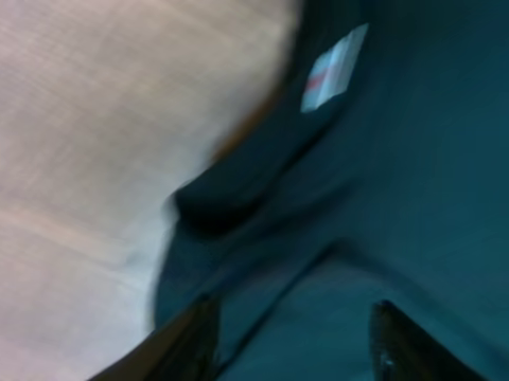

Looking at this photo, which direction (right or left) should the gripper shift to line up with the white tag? Right.
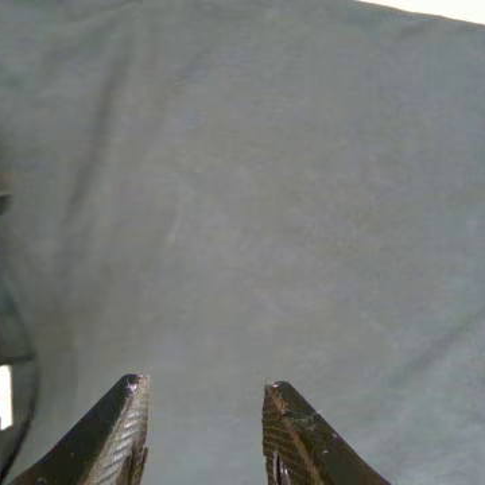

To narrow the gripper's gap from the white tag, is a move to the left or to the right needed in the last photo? Left.
